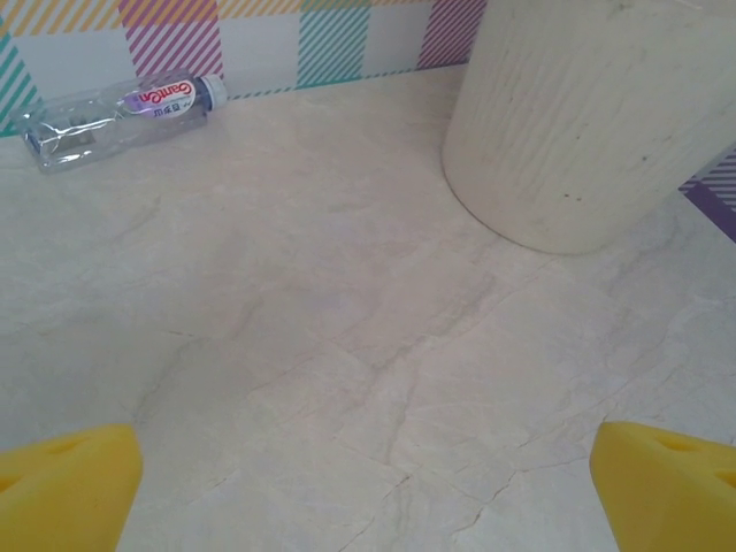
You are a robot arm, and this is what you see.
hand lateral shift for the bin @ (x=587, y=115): 16 centimeters to the right.
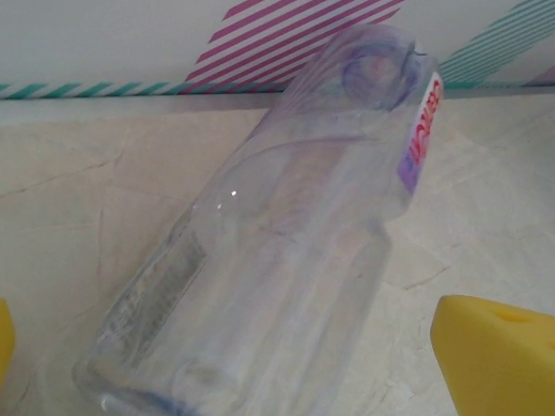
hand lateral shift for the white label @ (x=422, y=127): 6 centimeters to the right.
